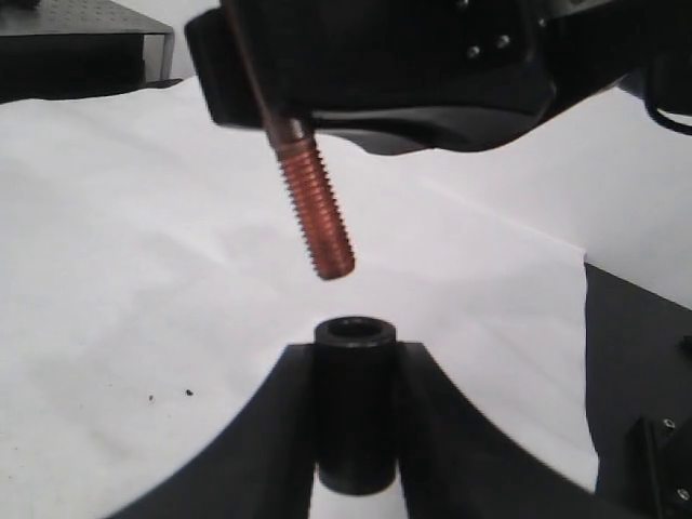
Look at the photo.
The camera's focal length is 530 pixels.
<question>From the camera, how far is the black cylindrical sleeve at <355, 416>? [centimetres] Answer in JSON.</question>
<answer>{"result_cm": 10.7}</answer>
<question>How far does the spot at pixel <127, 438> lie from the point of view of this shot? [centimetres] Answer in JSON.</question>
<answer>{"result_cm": 27.2}</answer>
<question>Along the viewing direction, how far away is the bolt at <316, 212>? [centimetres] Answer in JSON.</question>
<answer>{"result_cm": 10.1}</answer>
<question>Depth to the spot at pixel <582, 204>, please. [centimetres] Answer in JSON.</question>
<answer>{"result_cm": 64.7}</answer>
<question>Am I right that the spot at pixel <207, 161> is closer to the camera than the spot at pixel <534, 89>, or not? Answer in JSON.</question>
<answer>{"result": false}</answer>
